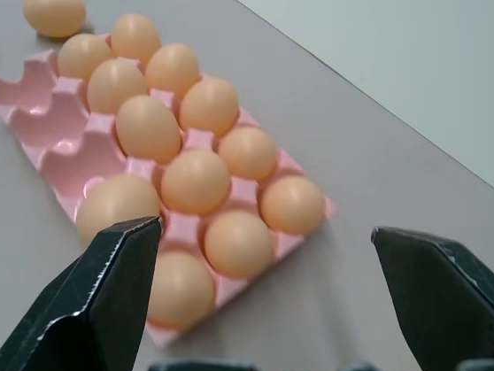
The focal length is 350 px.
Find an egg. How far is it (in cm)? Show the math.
Position in the image: (200, 110)
Edge pixels: (183, 99), (238, 111)
Size in pixels = √((238 - 183)² + (111 - 99)²) = 56 px
Physical size ≈ 4.0 cm
Distance from the camera = focal length · physical size / size in pixels = 350 · 4.0 / 56 = 25.0 cm
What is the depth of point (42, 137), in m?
0.240
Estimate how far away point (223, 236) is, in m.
0.192
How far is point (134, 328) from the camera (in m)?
0.076
